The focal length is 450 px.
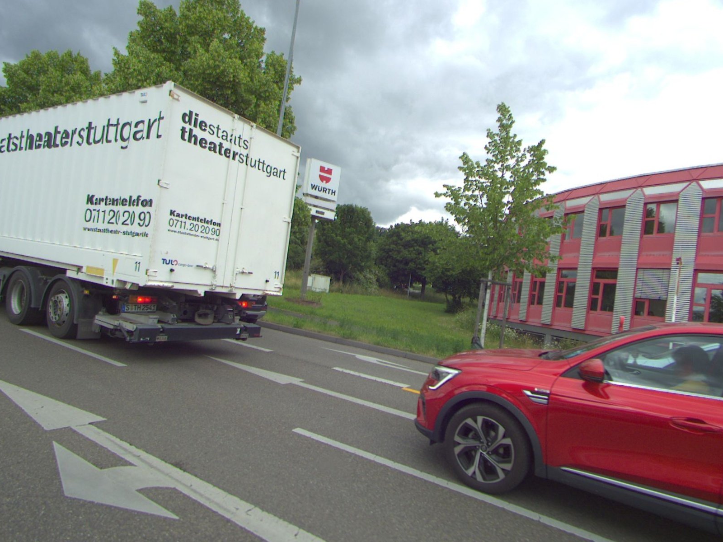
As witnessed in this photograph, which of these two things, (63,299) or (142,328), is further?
(63,299)

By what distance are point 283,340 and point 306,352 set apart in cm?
151

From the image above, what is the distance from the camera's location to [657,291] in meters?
18.4

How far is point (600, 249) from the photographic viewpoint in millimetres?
21026

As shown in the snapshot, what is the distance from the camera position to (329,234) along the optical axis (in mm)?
47529

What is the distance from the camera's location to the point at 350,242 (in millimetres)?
47999

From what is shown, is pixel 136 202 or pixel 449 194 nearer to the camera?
pixel 136 202

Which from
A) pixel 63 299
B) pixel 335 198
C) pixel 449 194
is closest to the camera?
pixel 63 299

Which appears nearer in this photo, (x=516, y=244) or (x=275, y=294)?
(x=275, y=294)

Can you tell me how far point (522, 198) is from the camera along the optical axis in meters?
10.2

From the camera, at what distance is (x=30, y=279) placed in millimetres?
7688

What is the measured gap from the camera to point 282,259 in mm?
7885

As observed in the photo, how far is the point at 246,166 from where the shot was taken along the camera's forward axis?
7.06 metres

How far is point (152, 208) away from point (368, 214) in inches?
1766

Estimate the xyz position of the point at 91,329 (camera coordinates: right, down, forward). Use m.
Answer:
(-4.24, 0.88, 7.03)

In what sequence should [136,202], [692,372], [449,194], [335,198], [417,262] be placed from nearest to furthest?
[692,372] → [136,202] → [449,194] → [335,198] → [417,262]

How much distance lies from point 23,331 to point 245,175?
178 inches

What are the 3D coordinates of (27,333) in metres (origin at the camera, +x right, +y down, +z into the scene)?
(-5.49, 0.99, 7.40)

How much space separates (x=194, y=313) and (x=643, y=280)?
61.9ft

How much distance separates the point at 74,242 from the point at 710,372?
7962 millimetres

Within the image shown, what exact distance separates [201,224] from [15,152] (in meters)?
4.68

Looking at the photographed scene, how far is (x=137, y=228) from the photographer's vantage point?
6.00 metres

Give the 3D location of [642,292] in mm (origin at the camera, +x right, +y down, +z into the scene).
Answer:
(12012, 867, 18884)
